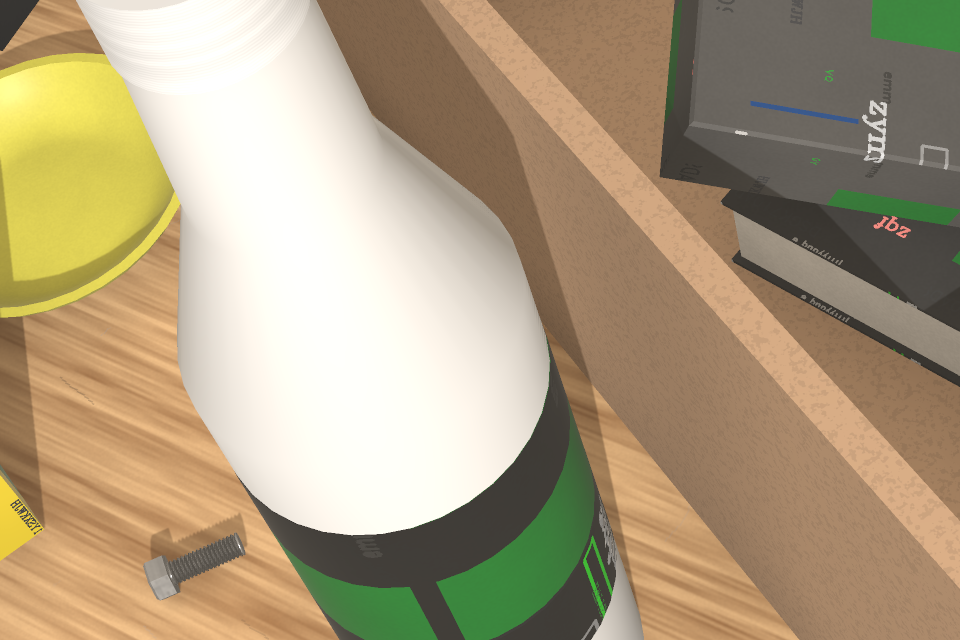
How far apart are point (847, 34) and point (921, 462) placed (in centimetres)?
9.7

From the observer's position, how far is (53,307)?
519 millimetres

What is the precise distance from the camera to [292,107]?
28.6 centimetres

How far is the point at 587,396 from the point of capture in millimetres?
492

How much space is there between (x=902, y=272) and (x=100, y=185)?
0.218 meters

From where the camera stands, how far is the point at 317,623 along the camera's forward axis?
1.554 feet

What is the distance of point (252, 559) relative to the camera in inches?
19.16

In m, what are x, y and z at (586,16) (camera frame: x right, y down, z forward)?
(0.028, -0.081, 0.553)

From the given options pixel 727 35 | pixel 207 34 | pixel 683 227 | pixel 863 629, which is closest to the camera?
pixel 207 34

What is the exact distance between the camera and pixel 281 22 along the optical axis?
27.5cm

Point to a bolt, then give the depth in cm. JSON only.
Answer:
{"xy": [190, 565], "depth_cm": 48.2}

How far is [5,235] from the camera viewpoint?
21.74 inches

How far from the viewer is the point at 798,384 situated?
1.124 feet

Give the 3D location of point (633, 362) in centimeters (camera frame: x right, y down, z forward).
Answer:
(3.2, 0.9, 43.7)

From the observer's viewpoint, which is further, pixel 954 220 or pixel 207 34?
pixel 954 220

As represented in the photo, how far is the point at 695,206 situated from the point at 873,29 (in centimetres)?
8.5

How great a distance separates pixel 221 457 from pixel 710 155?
0.480 ft

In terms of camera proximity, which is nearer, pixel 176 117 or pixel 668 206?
pixel 176 117
